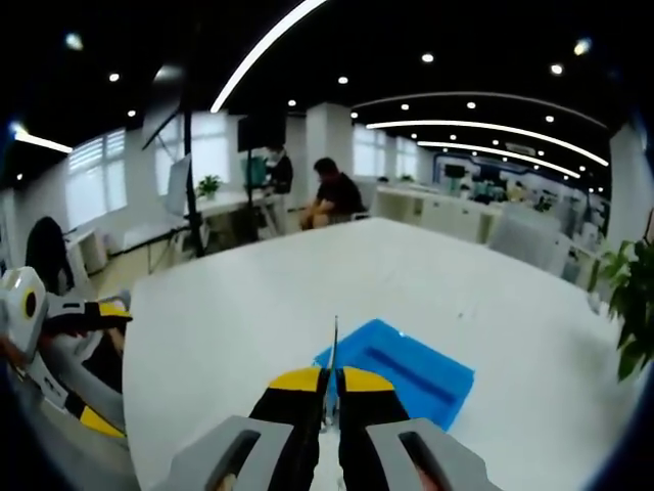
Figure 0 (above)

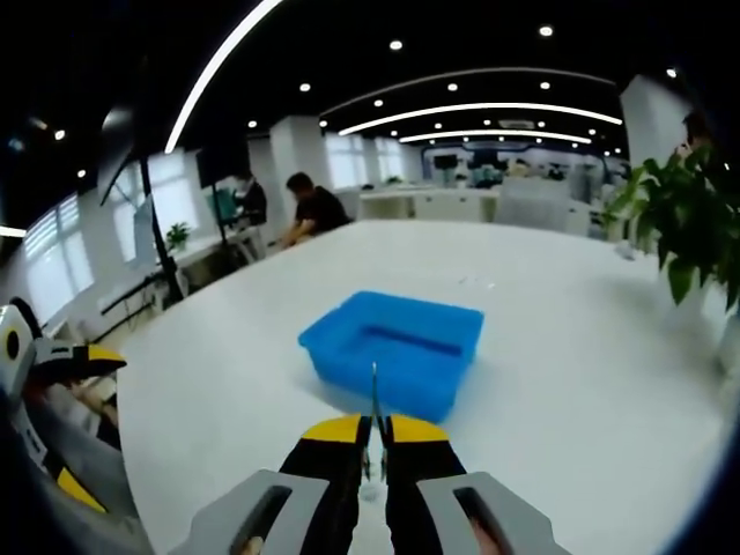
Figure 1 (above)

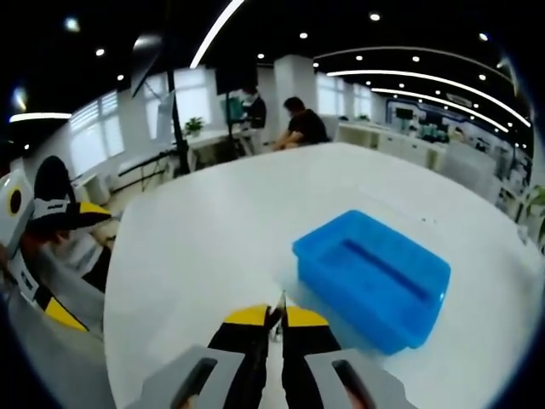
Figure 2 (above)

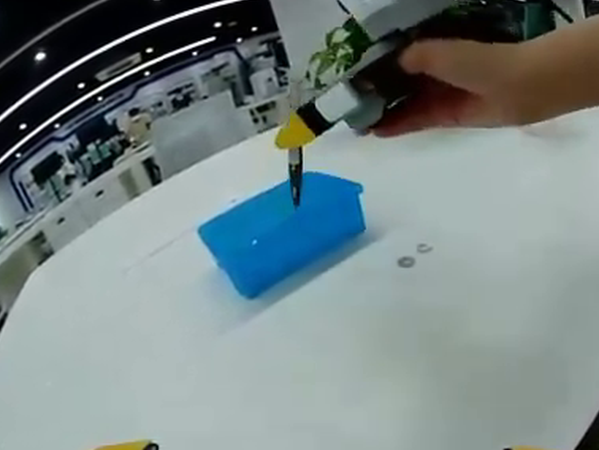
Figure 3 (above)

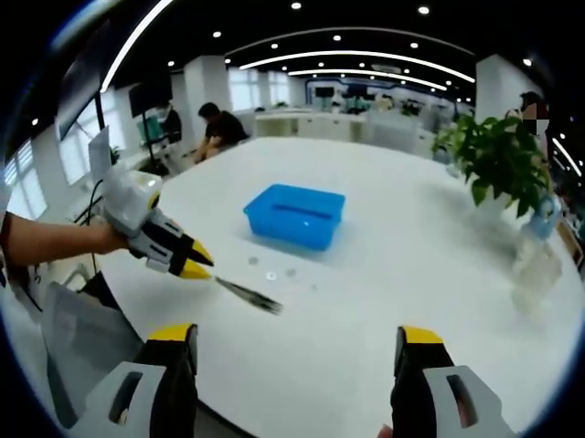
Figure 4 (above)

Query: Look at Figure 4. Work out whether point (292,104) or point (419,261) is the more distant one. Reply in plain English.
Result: The more distant is point (292,104).
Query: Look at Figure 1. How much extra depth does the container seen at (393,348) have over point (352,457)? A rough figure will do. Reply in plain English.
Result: 24cm behind.
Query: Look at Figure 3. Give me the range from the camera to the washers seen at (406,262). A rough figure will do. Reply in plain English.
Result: That's 31cm.
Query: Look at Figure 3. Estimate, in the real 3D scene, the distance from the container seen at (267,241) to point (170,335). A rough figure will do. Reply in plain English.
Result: Roughly 15cm in a straight line.
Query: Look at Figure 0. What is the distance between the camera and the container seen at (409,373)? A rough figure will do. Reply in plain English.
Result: 26cm or so.
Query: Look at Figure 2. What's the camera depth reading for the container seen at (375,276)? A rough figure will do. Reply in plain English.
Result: Approximately 21cm.
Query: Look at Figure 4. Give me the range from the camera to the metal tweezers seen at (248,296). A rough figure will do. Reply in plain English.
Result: About 27cm.
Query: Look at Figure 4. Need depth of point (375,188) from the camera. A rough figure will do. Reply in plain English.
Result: About 52cm.
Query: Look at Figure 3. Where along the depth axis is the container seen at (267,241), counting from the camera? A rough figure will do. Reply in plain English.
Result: The depth is 32cm.
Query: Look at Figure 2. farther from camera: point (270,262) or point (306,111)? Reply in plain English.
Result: That would be point (306,111).
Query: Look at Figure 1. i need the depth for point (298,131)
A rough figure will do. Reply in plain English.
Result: 328cm from the camera.
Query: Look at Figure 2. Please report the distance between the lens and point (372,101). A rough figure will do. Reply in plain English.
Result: Roughly 439cm from the viewpoint.
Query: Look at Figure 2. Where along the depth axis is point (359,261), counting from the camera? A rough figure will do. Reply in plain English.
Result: Roughly 23cm from the viewpoint.
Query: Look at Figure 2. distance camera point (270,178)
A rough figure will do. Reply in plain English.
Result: 53cm.
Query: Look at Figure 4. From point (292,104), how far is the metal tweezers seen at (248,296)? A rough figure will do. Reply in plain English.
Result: Just about 599cm.
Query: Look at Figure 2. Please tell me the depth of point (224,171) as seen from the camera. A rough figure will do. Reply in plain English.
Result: Approximately 62cm.
